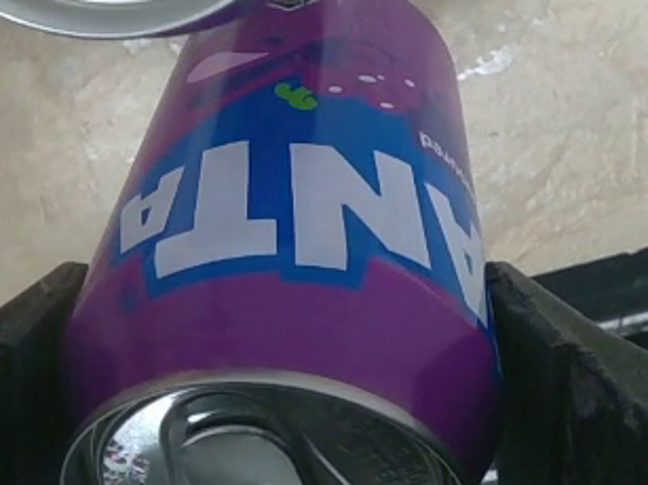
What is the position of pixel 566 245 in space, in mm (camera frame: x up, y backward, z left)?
(-1, -246, -71)

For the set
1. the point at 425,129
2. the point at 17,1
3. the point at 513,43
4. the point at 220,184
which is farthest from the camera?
the point at 513,43

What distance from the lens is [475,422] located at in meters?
0.106

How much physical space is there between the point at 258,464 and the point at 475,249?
0.048 metres

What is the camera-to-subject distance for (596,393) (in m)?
0.097

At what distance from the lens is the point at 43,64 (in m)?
0.213

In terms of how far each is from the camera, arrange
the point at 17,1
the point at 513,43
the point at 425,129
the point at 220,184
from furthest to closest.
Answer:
the point at 513,43 → the point at 425,129 → the point at 220,184 → the point at 17,1

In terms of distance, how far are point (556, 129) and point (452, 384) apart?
139mm

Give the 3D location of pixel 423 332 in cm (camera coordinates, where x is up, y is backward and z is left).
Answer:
(-1.1, -10.2, -1.2)

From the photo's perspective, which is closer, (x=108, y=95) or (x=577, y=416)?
(x=577, y=416)

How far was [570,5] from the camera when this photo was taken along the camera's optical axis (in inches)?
8.09

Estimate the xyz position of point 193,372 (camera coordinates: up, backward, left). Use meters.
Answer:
(-0.014, -0.093, 0.015)

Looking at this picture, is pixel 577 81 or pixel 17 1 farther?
pixel 577 81

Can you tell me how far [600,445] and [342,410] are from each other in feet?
0.096

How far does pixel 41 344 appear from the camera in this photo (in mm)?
117

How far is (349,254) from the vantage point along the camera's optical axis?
0.340 ft

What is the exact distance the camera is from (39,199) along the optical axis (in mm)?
236

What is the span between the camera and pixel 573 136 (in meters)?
0.226

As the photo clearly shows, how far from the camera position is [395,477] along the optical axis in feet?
0.341

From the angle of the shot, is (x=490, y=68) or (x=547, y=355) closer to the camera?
(x=547, y=355)

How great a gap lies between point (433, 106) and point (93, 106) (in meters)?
0.111
